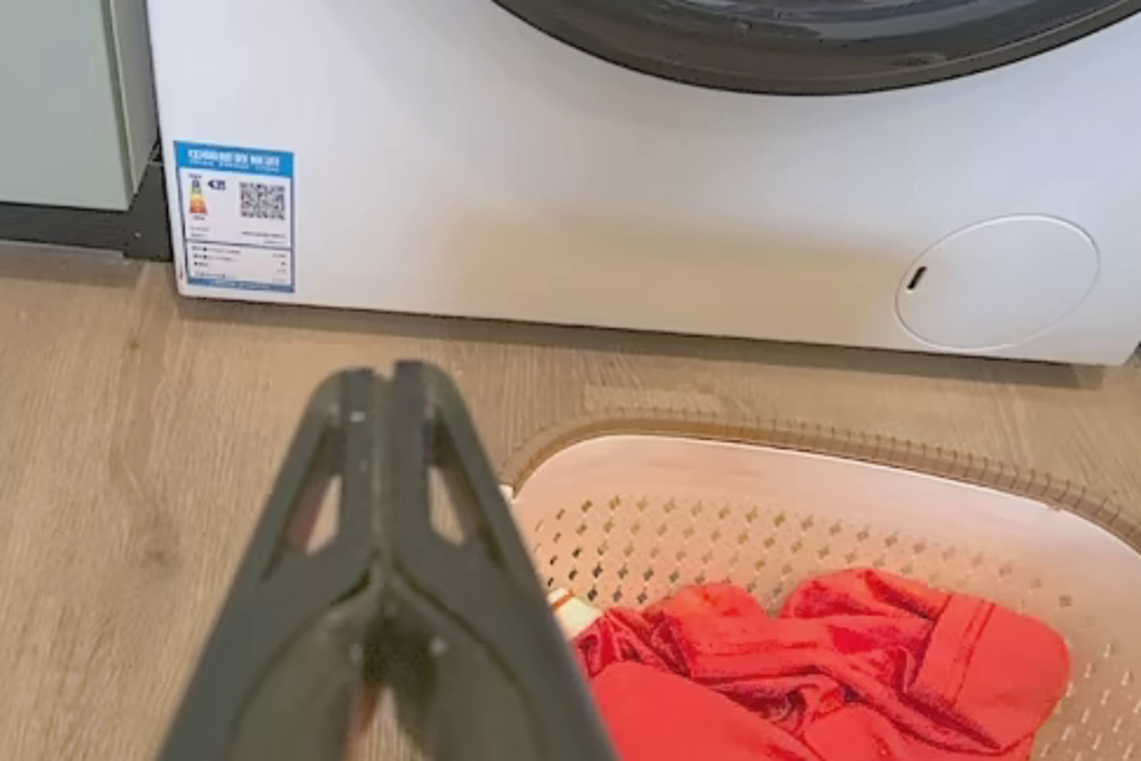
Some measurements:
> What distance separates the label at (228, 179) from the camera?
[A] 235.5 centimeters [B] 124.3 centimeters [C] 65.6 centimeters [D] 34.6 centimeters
C
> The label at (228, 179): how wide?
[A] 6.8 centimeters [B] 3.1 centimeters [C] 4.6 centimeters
A
